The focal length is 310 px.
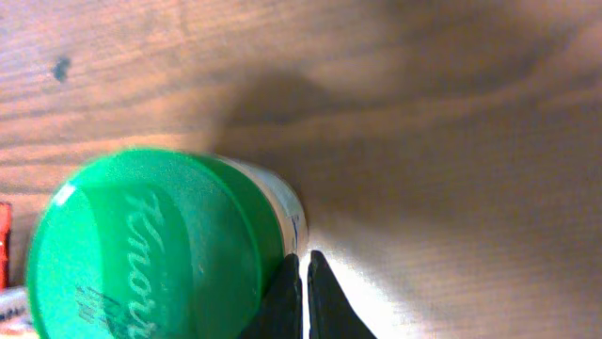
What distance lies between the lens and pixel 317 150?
155 millimetres

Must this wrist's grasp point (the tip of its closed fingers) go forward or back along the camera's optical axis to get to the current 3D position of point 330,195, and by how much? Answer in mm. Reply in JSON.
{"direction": "forward", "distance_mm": 58}

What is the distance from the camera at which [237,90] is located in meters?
0.165

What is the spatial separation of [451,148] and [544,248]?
0.060m

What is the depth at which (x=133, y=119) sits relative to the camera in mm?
173

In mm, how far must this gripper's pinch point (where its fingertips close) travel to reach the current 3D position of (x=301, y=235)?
38

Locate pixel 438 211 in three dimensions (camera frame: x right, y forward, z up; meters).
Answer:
(0.067, 0.144, -0.020)

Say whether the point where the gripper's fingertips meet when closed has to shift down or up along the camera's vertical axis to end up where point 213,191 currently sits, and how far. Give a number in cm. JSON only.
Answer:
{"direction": "up", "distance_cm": 2.9}

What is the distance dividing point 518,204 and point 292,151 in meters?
0.109

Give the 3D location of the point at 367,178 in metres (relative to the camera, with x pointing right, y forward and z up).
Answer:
(0.034, 0.150, -0.005)

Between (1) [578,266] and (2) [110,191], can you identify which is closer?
(2) [110,191]

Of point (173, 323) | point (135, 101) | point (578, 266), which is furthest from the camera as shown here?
point (135, 101)

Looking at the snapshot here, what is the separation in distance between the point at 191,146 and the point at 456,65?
14.2 centimetres

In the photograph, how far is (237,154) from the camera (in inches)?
6.35

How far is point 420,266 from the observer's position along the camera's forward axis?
14.3 cm

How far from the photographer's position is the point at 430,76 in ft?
0.492

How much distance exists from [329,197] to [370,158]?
28 mm

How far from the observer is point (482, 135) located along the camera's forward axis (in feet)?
0.472

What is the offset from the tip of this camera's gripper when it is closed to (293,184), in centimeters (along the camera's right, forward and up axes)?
(-0.2, 6.1, 2.7)

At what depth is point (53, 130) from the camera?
0.181 meters

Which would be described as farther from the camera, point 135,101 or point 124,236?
point 135,101

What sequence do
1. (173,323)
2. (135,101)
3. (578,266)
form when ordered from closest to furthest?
(173,323)
(578,266)
(135,101)

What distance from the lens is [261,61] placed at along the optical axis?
0.164 meters

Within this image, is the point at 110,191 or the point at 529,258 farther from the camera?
the point at 529,258

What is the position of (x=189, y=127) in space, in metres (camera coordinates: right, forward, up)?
(-0.060, 0.167, 0.022)

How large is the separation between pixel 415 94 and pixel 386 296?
0.323ft

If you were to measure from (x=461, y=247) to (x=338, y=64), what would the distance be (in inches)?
4.22
